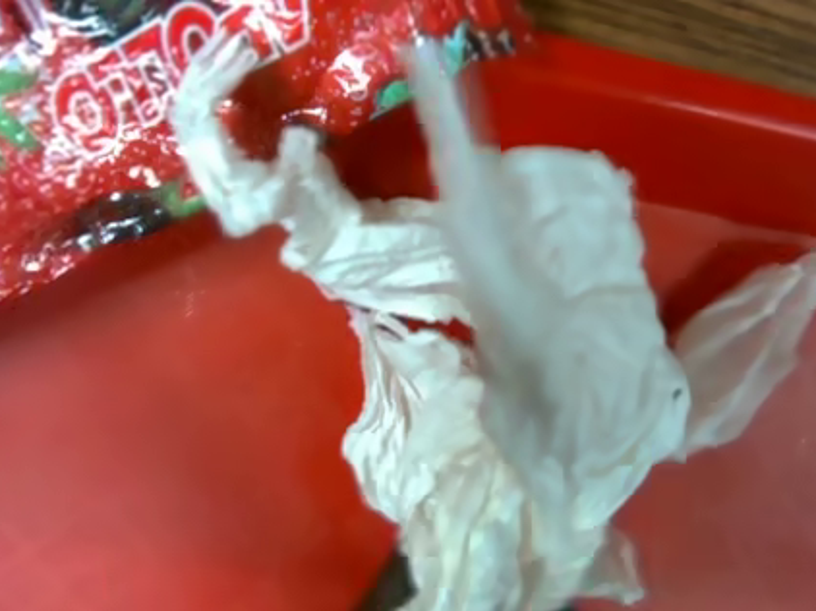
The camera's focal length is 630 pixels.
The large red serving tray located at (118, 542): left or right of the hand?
left
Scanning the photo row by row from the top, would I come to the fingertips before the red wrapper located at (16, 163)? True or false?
false
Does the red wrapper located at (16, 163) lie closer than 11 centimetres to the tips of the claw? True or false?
true
